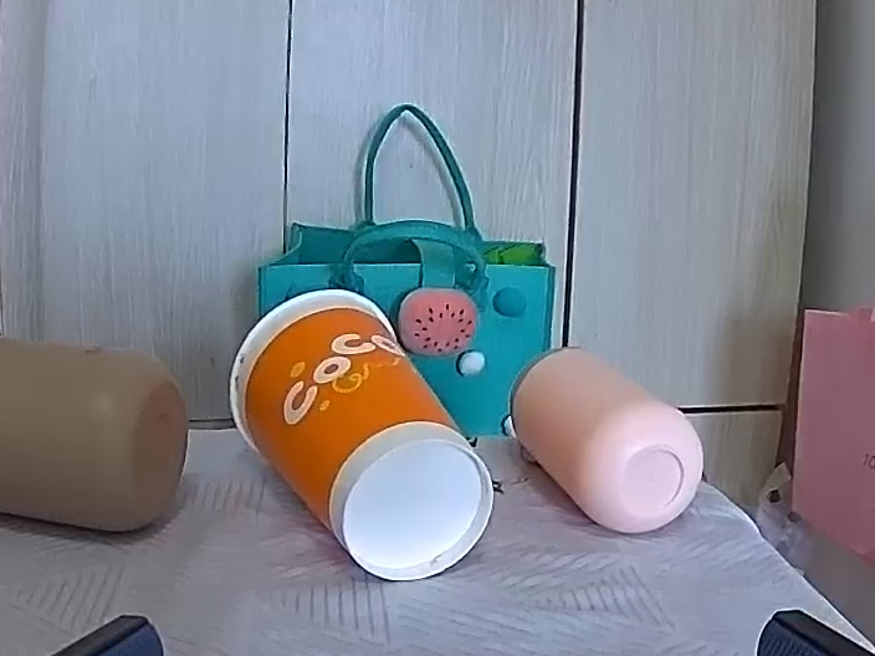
If columns are counted from the image's left edge, is the orange paper cup at (331, 403)'s column number minus the pink cup at (628, 459)'s negative or positive?
Negative
Counting the orange paper cup at (331, 403) and the pink cup at (628, 459), how many lie further right in the image than the pink cup at (628, 459): none or one?
None
